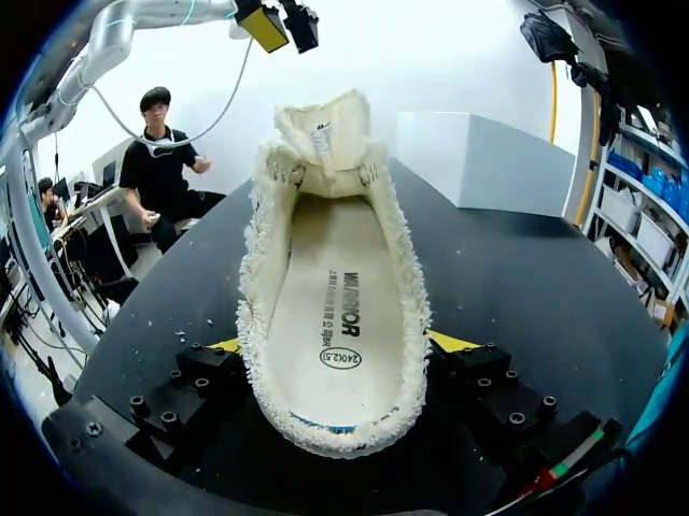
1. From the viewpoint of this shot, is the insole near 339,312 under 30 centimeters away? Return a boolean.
true
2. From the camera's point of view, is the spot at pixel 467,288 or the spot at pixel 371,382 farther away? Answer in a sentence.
Depth comparison of the spot at pixel 371,382 and the spot at pixel 467,288: the farther is the spot at pixel 467,288.
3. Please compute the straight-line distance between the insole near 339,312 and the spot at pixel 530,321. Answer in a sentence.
The insole near 339,312 and the spot at pixel 530,321 are 14.6 centimeters apart.
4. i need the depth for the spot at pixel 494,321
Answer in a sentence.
The camera is separated from the spot at pixel 494,321 by 13.2 centimeters.
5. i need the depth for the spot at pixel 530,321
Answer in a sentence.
Looking through the camera, the spot at pixel 530,321 is about 12.6 centimeters away.
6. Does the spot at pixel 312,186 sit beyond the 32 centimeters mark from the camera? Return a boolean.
false
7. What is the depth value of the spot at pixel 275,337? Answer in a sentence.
In camera coordinates, the spot at pixel 275,337 has a depth of 9.8 centimeters.
